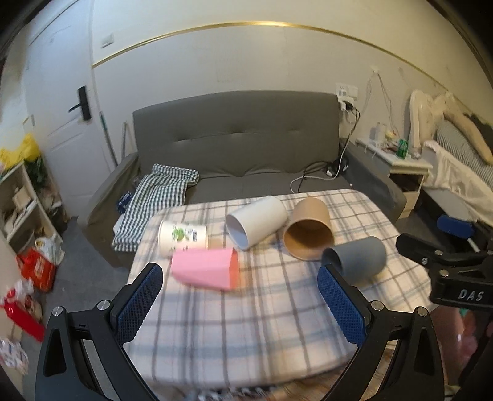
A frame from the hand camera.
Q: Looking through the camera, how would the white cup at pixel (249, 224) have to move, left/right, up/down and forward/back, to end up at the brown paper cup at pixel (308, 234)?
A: Right by 12.2 centimetres / down by 2.4 centimetres / forward by 4.8 centimetres
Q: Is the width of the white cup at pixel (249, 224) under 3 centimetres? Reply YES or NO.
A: NO
